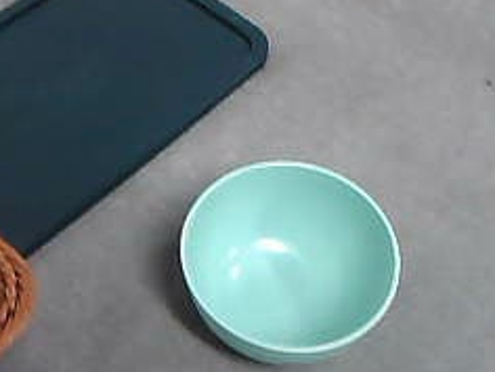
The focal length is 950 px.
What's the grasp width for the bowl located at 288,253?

11.9 centimetres.

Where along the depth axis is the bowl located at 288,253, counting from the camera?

56.7 centimetres.

